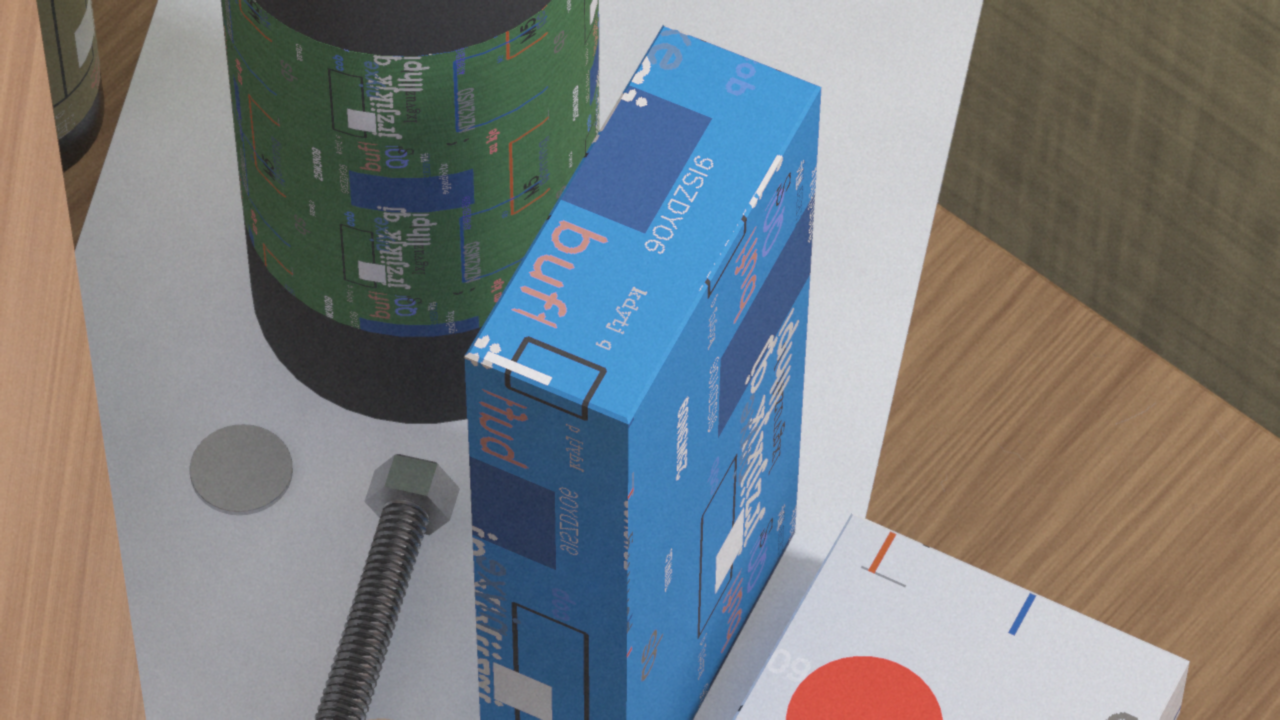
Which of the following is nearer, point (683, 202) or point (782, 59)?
point (683, 202)

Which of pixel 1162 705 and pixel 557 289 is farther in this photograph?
pixel 1162 705

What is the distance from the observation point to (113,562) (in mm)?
1014

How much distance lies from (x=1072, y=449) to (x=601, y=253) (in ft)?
0.768

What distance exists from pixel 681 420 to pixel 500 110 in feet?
0.360

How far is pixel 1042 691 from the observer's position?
4.040 feet

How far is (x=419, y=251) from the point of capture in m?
1.237

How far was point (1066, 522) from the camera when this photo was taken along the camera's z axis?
1.290 m

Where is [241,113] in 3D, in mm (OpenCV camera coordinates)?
(-93, -58, 1233)

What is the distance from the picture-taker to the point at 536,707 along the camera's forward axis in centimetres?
120.3

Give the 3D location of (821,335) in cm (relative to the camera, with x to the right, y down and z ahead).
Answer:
(4.5, -0.6, 131.7)

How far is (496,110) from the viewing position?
3.930ft

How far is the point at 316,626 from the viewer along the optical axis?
127.1 centimetres

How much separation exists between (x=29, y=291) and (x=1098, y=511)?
46.7 cm

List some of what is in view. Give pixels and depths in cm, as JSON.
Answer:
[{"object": "bolt", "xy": [385, 577], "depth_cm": 126.1}]

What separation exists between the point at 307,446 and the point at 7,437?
43.7 cm

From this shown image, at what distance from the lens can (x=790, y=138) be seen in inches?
44.07
